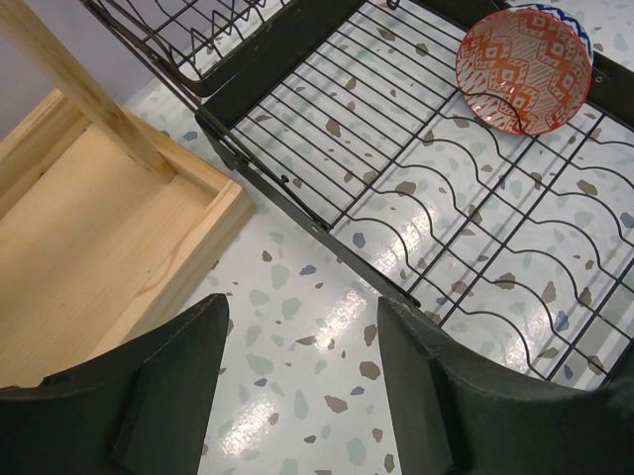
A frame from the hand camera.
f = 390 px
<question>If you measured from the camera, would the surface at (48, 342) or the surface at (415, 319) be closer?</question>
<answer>the surface at (415, 319)</answer>
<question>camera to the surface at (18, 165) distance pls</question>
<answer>385 millimetres</answer>
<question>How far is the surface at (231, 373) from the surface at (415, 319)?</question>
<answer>269 millimetres</answer>
